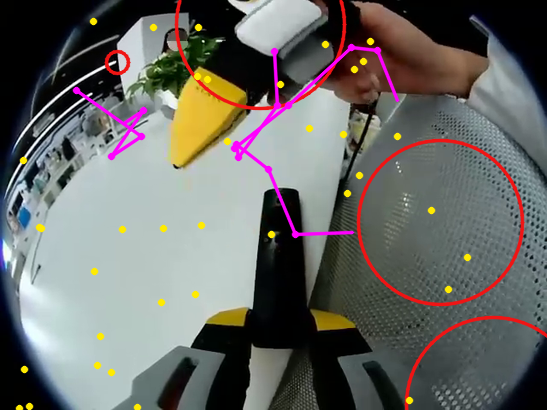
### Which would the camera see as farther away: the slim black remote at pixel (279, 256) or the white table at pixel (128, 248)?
Looking at the slim black remote at pixel (279, 256) and the white table at pixel (128, 248), the one further back is the white table.

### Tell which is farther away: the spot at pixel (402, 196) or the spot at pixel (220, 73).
Of the spot at pixel (402, 196) and the spot at pixel (220, 73), the more distant from the viewpoint is the spot at pixel (402, 196).

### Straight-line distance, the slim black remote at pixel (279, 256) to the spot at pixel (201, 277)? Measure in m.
Taking depth into account, the slim black remote at pixel (279, 256) and the spot at pixel (201, 277) are 0.074 m apart.

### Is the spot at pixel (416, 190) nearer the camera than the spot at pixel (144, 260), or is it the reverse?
Between the spot at pixel (416, 190) and the spot at pixel (144, 260), the lens is nearest to the spot at pixel (416, 190).

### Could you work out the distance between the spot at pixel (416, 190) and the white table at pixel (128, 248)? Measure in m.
The real-world distance between the spot at pixel (416, 190) and the white table at pixel (128, 248) is approximately 0.294 m.

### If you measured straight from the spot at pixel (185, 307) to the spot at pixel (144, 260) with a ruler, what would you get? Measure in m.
Measured point to point, the spot at pixel (185, 307) and the spot at pixel (144, 260) are 0.077 m apart.

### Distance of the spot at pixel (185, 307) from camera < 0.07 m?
No.

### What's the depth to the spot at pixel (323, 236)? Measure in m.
The spot at pixel (323, 236) appears at a camera distance of 0.166 m.

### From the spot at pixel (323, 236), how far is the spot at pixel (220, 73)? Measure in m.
The spot at pixel (220, 73) lies at a distance from the spot at pixel (323, 236) of about 0.150 m.

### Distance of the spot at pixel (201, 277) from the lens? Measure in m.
In this image, the depth of the spot at pixel (201, 277) is roughly 0.140 m.

